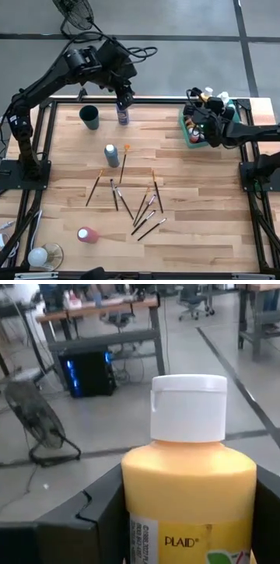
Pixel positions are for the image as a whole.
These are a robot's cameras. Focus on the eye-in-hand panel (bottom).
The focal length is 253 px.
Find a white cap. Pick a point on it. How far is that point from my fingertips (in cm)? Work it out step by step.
Where the fingertips would meet: at (187, 466), depth ≈ 10.9 cm
White cap: at (190, 407), depth ≈ 8.0 cm
Forward = object depth - fingertip depth = 8.0 - 10.9 = -2.9 cm
Right of the fingertips ≈ -0.2 cm
Down from the fingertips ≈ -2.4 cm
Straight-line distance = √(forward² + right² + down²) = √((-2.9)² + (-0.2)² + (-2.4)²) = 3.8 cm
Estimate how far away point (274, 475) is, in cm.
8.5
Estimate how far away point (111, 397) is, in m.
2.667
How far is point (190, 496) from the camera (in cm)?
7.2
